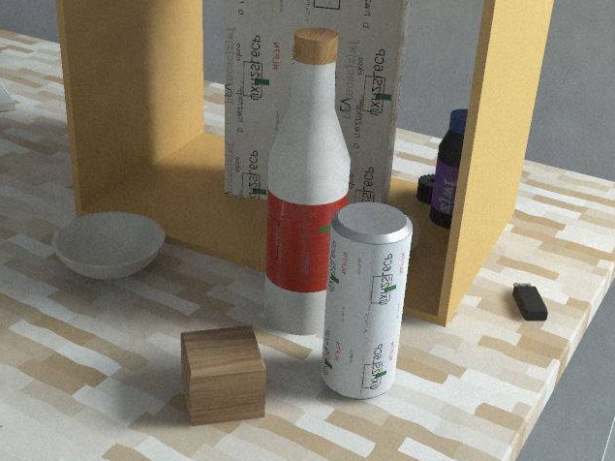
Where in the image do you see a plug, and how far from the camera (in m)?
[530,302], 0.716 m

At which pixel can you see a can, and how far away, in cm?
[364,298], 56.9 cm

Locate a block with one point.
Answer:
(223, 375)

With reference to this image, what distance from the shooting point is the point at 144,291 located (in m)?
0.721

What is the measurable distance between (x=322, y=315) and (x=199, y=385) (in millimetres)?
142

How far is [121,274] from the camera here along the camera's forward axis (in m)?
0.713

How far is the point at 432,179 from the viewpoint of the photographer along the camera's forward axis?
874mm

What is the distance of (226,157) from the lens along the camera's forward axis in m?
0.846

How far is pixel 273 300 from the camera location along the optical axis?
67.4 cm

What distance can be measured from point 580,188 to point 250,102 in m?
0.370

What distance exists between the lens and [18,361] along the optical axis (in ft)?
2.070

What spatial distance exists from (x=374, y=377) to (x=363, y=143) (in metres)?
0.272

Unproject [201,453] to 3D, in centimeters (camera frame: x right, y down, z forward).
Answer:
(-6.8, 14.5, 56.0)

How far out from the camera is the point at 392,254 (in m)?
0.555

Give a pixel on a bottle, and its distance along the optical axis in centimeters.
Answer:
[305,189], 61.6 centimeters

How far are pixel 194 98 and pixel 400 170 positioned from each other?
9.53 inches

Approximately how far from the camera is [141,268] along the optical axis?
72.8 centimetres

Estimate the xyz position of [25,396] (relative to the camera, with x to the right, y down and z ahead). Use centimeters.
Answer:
(-19.7, 11.6, 59.8)
